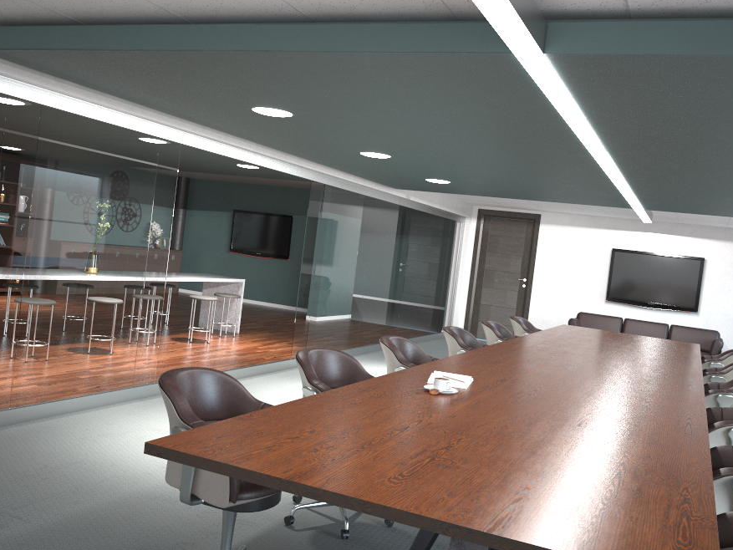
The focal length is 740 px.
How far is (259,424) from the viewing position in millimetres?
2253

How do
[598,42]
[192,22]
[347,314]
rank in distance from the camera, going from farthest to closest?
[347,314] → [192,22] → [598,42]

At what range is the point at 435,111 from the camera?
3.90 m

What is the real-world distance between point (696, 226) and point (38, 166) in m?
9.35

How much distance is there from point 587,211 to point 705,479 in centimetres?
903

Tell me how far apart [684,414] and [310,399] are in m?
1.73

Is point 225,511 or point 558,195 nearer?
point 225,511

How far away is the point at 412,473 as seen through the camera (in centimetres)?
192

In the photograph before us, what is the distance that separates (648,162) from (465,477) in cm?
340

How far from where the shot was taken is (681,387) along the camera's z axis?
4.13 meters

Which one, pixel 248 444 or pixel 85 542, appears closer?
pixel 248 444

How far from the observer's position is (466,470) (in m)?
2.01

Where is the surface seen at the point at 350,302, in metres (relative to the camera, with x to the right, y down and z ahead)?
(-0.18, 0.31, 8.51)

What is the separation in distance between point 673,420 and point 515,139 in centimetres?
201

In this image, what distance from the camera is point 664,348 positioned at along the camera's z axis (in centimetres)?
646

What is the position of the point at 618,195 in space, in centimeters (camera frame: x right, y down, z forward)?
(231, -73, 675)

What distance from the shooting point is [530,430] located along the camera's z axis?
260cm

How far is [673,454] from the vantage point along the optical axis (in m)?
2.48

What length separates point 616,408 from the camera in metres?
3.23

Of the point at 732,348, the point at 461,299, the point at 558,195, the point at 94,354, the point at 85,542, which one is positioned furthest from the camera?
the point at 461,299

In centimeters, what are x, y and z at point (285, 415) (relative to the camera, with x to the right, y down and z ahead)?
(-26, 45, 240)

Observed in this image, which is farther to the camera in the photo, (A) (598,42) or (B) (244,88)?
(B) (244,88)

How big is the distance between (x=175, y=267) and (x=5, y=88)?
33.4 ft
